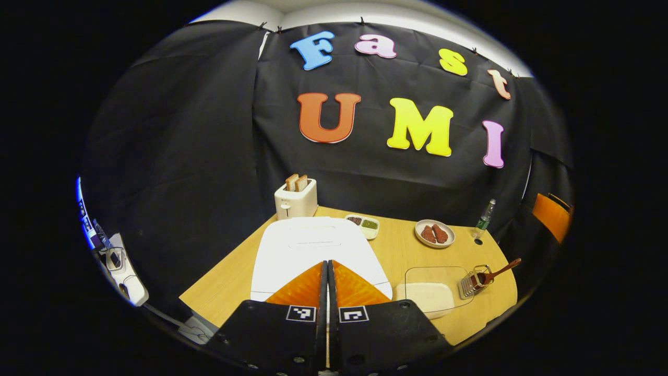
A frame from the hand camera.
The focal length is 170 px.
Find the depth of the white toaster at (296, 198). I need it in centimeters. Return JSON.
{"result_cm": 55.4}

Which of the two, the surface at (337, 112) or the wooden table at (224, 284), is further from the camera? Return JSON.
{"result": "surface at (337, 112)"}

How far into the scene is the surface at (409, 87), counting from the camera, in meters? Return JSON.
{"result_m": 0.600}

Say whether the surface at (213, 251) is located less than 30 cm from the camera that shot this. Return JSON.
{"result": false}

